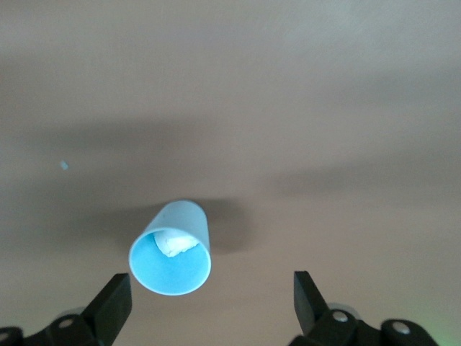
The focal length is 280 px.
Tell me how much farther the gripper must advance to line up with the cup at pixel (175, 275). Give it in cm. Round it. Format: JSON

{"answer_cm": 11}

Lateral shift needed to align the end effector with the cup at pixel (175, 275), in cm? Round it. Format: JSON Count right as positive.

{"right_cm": -4}

